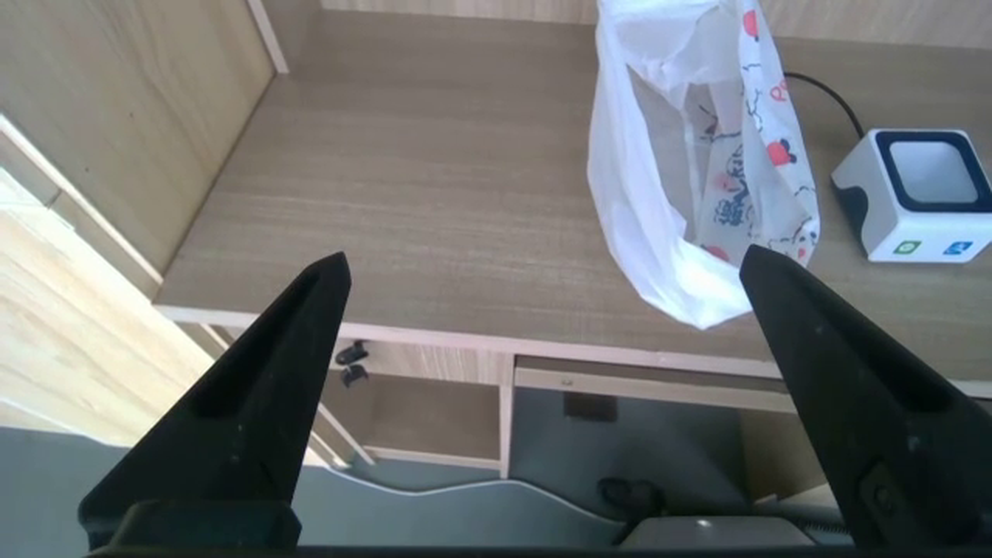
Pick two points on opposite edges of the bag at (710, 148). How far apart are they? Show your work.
Real size ≈ 19.9 cm
Edges: (590, 181), (796, 125)
Size in the image = sqrt((796 - 590)^2 + (181 - 125)^2) = 213 px
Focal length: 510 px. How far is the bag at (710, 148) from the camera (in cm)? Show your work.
Depth = focal length * real size / size in the image = 510 * 19.9 / 213 = 47.6 cm
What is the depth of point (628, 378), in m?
0.518
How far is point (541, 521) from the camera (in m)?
1.019
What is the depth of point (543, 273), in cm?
46.6
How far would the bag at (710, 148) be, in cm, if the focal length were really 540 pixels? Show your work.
Depth = focal length * real size / size in the image = 540 * 19.9 / 213 = 50.5 cm
